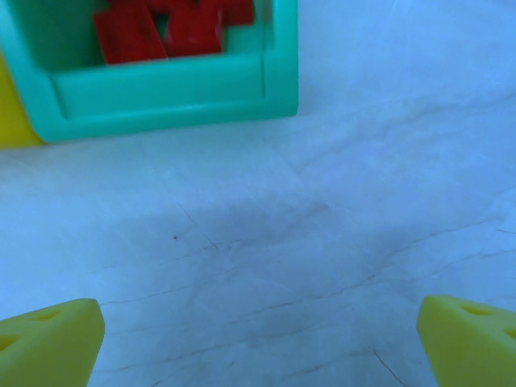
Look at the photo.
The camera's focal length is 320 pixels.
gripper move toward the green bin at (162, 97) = Left: 43 millimetres, up: 49 millimetres, forward: 77 millimetres
